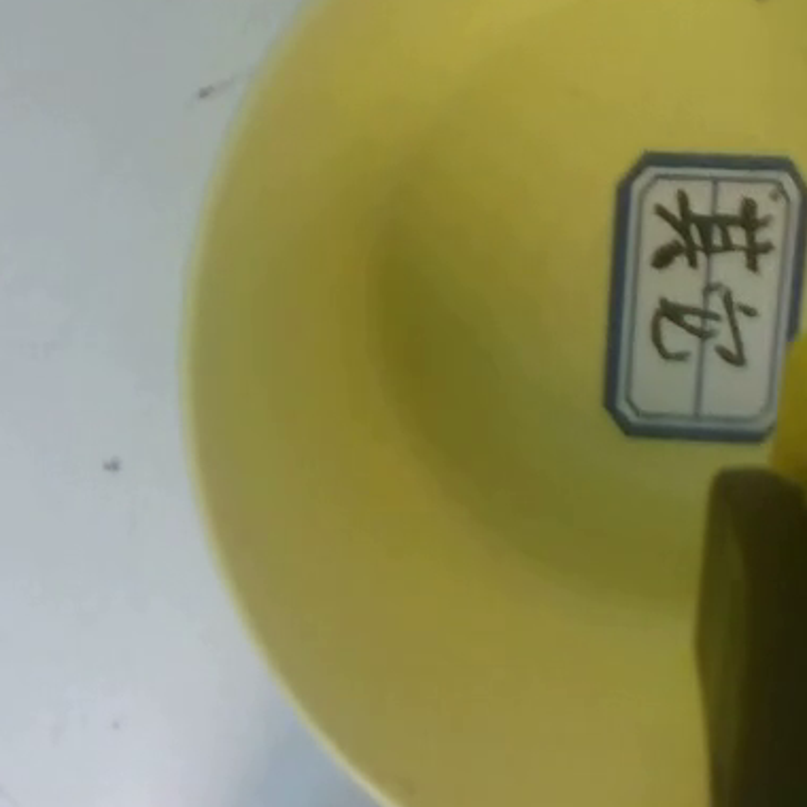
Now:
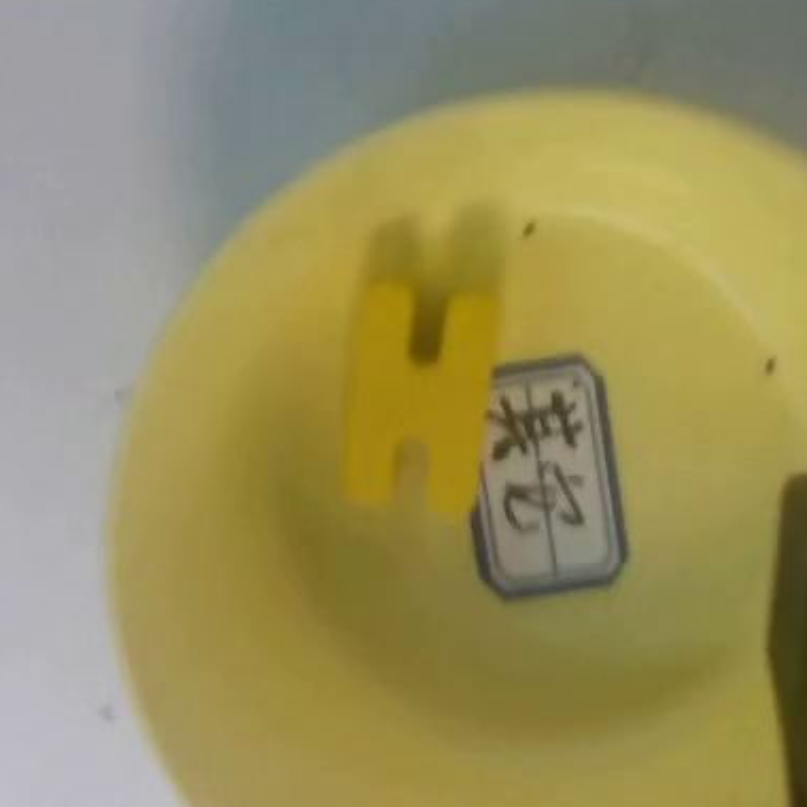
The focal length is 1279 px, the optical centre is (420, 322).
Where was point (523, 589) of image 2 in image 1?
[653, 426]
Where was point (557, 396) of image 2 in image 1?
[749, 205]
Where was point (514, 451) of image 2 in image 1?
[680, 261]
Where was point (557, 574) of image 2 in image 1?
[698, 417]
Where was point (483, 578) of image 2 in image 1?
[606, 404]
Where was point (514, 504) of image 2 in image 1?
[665, 325]
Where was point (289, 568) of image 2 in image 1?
[388, 350]
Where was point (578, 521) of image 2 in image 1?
[739, 361]
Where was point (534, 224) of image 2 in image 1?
out of view
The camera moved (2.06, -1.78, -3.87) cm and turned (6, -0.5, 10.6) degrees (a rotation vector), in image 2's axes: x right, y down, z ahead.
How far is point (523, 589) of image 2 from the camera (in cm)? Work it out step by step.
Match in image 1: (653, 426)
Lens distortion: small
Without the rotation = (653, 426) rotated by (-6, 0.5, -10.6) degrees = (695, 515)
Parallax in x = 695 - 523 = 172 px
Pixels from centre = 695 - 420 = 275 px
Depth = (focal length * move right - pixels from centre * move ahead) / parallax = (1279 * 2.06 - 275 * (-3.87)) / 172 = (2634.74 - (-1064.25)) / 172 = 3698.99 / 172 = 21.5 cm
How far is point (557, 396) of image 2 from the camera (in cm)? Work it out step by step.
Match in image 1: (749, 205)
Lens distortion: small
Without the rotation = (749, 205) rotated by (-6, 0.5, -10.6) degrees = (744, 279)
Parallax in x = 744 - 557 = 187 px
Pixels from centre = 744 - 420 = 324 px
Depth = (focal length * move right - pixels from centre * move ahead) / parallax = (1279 * 2.06 - 324 * (-3.87)) / 187 = (2634.74 - (-1253.88)) / 187 = 3888.62 / 187 = 20.8 cm
